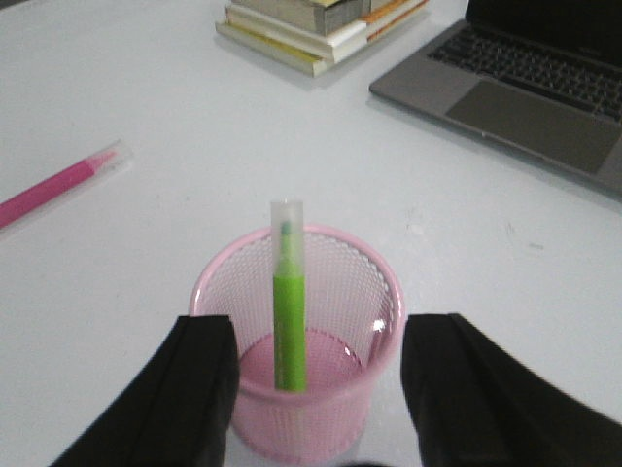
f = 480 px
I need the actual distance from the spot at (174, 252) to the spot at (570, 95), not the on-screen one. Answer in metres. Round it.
0.40
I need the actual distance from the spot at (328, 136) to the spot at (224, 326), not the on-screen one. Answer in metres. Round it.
0.35
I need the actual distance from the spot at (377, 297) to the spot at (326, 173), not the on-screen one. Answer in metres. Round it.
0.20
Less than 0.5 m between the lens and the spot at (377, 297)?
Yes
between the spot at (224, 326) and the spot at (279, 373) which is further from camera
spot at (279, 373)
